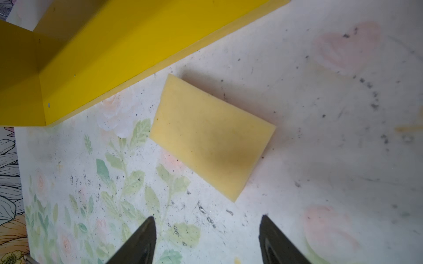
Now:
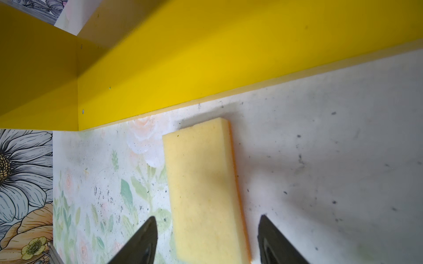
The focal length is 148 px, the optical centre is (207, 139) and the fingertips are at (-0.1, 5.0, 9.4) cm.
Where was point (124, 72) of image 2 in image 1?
[86, 58]
